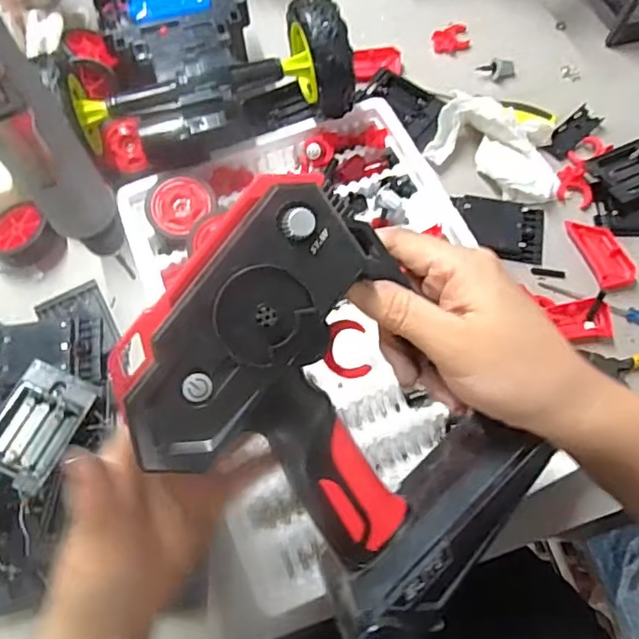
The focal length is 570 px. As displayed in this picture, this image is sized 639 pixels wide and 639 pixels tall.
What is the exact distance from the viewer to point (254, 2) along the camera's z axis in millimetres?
605

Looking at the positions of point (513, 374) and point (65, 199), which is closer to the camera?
point (513, 374)

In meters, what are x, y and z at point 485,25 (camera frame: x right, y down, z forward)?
(0.175, -0.310, 0.592)

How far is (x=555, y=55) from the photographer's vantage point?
1.879 ft

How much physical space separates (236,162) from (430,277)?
28.4 cm

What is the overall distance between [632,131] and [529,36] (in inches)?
5.74

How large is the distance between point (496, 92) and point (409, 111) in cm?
9.9

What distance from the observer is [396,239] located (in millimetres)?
277

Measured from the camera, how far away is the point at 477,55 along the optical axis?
1.891 ft

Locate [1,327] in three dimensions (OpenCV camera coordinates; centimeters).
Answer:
(-25.5, 0.6, 46.0)

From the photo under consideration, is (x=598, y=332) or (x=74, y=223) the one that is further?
(x=598, y=332)

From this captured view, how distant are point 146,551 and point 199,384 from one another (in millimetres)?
88

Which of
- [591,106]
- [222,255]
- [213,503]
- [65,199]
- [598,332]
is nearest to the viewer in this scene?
[222,255]

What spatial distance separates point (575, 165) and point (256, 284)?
15.73 inches

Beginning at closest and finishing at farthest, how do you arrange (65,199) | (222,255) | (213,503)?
(222,255) < (65,199) < (213,503)

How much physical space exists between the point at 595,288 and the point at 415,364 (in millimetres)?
265

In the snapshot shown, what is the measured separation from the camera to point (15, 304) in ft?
1.593

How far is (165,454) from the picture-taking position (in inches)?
9.61

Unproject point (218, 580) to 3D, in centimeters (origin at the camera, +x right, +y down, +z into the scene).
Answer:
(-7.1, 18.3, 41.2)

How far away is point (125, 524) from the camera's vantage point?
0.866ft

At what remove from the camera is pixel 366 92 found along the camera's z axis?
0.550 meters

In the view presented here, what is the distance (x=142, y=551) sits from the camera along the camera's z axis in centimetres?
26.9

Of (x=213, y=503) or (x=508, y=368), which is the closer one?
(x=508, y=368)
